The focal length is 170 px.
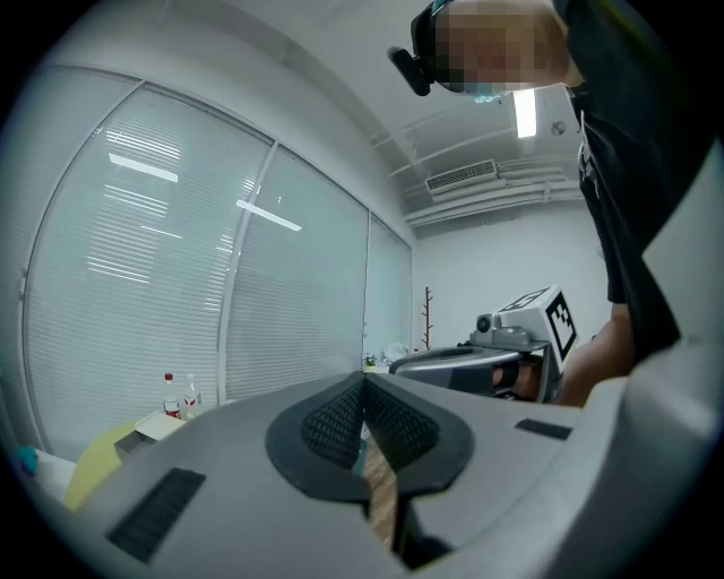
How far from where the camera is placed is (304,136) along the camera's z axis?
1183 millimetres

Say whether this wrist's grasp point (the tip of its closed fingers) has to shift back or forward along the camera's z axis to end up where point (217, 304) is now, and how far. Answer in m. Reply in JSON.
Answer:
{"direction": "forward", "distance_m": 0.613}

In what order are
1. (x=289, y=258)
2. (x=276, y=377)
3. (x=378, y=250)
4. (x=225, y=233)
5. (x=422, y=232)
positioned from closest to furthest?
1. (x=225, y=233)
2. (x=276, y=377)
3. (x=289, y=258)
4. (x=378, y=250)
5. (x=422, y=232)

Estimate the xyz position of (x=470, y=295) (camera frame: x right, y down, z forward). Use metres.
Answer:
(1.523, 0.099, 2.193)

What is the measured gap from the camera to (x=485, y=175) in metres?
1.638

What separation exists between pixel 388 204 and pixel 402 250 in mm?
686

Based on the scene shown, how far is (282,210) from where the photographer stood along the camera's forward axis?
1.046m

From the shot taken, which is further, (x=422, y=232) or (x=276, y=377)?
(x=422, y=232)

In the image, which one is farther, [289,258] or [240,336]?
[289,258]

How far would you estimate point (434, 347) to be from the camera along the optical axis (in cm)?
229.5

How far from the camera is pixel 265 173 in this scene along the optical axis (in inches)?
36.70

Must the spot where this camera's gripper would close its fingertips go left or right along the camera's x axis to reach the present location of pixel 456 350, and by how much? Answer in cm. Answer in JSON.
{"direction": "right", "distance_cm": 9.0}

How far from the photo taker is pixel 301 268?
1145mm

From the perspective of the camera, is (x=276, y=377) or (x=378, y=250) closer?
(x=276, y=377)

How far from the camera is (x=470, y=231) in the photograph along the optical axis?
2.354m

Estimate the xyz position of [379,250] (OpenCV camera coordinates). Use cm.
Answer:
(19.4, -44.5, 194.2)

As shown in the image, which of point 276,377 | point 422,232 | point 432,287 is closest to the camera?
point 276,377

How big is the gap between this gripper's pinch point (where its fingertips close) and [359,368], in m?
1.553

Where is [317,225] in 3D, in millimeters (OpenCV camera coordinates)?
(-359, -500, 1278)

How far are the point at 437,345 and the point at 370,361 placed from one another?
51.92 inches

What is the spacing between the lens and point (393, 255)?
2188mm

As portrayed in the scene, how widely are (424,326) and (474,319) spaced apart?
2.353 ft

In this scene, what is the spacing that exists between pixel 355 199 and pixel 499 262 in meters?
2.129

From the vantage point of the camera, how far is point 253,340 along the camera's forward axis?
2.792 ft

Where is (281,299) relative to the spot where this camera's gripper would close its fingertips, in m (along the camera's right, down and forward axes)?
(-0.520, 0.012, 0.900)

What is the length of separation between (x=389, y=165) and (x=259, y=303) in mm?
2728

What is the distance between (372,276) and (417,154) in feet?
6.367
